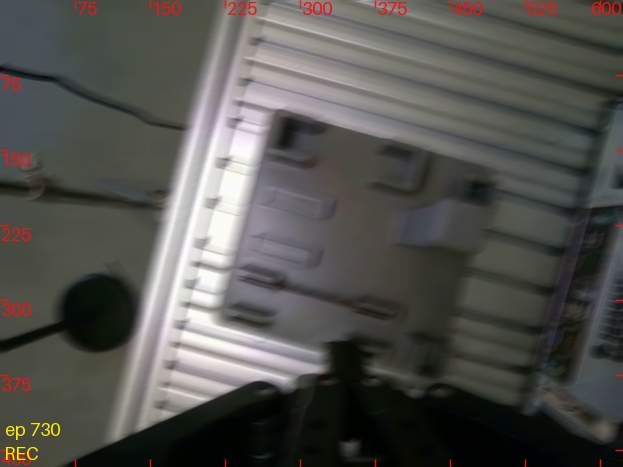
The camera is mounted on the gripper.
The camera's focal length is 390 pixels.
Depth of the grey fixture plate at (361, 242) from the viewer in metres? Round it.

0.36 m

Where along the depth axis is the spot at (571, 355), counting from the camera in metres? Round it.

0.32 m

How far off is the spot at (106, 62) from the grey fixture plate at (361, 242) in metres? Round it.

1.17 m

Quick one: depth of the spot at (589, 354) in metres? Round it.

0.30 m

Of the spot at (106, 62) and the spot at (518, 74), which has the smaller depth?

the spot at (518, 74)

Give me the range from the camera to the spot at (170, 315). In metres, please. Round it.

0.36 m

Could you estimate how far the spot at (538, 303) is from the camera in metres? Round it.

0.36 m

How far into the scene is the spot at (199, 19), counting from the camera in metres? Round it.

1.15 m

